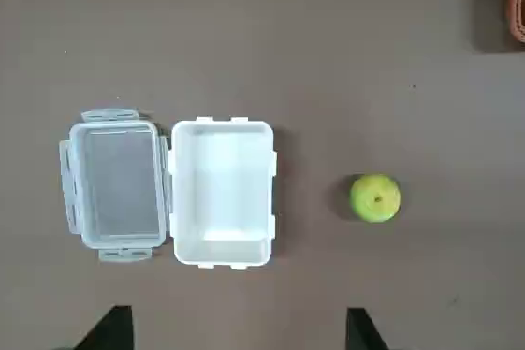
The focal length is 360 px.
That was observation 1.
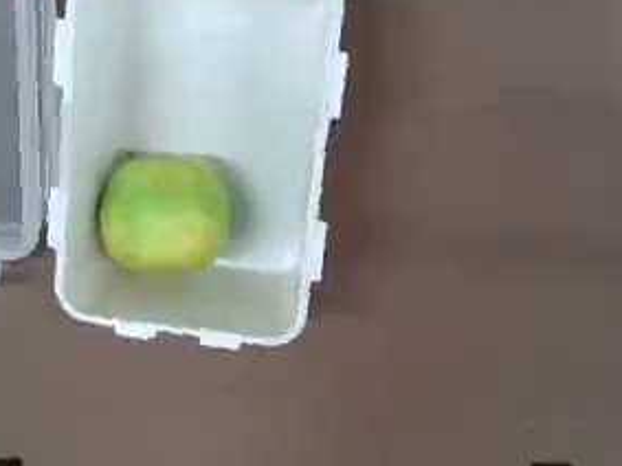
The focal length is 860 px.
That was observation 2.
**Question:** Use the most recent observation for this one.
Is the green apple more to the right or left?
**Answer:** left

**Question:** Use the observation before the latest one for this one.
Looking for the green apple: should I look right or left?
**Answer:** right

